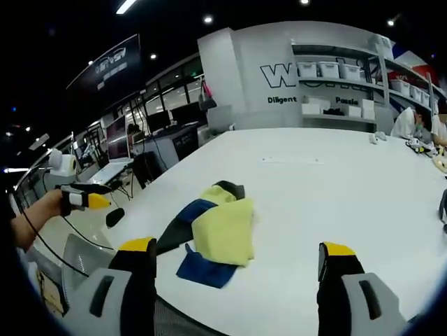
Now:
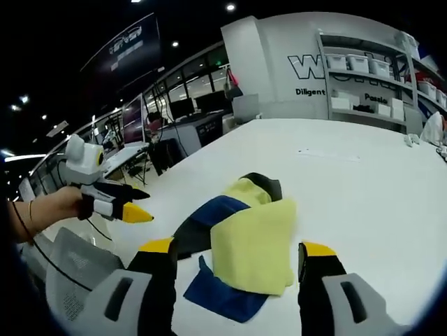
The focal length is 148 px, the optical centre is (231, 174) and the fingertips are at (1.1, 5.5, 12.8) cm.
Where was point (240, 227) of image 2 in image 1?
[211, 220]
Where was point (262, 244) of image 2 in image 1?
[228, 230]
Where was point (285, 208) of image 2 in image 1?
[244, 204]
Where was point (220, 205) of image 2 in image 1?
[197, 206]
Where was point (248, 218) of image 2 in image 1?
[217, 212]
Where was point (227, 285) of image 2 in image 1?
[207, 261]
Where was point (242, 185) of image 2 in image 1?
[213, 191]
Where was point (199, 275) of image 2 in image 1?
[187, 257]
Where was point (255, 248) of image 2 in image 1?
[224, 233]
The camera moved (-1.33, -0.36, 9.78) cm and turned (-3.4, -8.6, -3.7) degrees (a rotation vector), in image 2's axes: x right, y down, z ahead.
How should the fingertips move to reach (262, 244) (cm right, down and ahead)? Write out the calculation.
Same point in image 1: (228, 230)
Lens distortion: too large to triangulate
Depth by eye ≈ 19.8 cm
Right of the camera ≈ 4.6 cm
Down from the camera ≈ 10.3 cm
From the fingertips = (right, down, depth) − fingertips = (4.6, 10.3, 19.8) − (1.1, 5.5, 12.8) = (3.5, 4.8, 7.0) cm
Between the fingers? no
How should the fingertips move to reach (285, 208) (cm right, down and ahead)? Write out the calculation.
Same point in image 1: (244, 204)
Lens distortion: too large to triangulate
Depth by eye ≈ 22.9 cm
Right of the camera ≈ 8.9 cm
Down from the camera ≈ 5.5 cm
From the fingertips = (right, down, depth) − fingertips = (8.9, 5.5, 22.9) − (1.1, 5.5, 12.8) = (7.8, 0.0, 10.1) cm
Between the fingers? no
